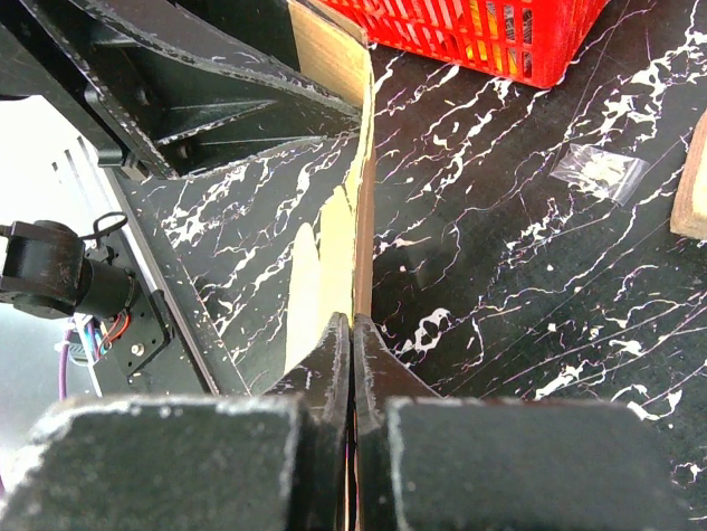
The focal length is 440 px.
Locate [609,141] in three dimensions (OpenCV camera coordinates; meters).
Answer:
(0.217, -0.105, 0.366)

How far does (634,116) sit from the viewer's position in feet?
1.190

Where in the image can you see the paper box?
[332, 254]

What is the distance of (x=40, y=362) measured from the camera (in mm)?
569

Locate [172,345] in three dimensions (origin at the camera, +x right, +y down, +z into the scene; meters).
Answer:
(-0.201, 0.090, 0.486)

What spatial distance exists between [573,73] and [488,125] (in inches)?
3.41

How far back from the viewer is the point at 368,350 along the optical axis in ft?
0.341

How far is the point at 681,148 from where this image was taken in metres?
0.342

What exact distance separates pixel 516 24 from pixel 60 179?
669 mm

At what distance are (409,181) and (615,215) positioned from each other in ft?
0.598

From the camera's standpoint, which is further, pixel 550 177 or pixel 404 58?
pixel 404 58

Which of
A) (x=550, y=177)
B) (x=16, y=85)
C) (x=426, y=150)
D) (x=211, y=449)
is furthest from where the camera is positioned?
(x=426, y=150)

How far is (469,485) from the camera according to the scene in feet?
0.104

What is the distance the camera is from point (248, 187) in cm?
51.3

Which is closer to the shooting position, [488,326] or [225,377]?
[488,326]

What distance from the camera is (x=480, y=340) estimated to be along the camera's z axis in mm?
361

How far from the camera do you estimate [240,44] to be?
144 millimetres

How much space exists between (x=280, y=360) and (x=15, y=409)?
0.394 meters
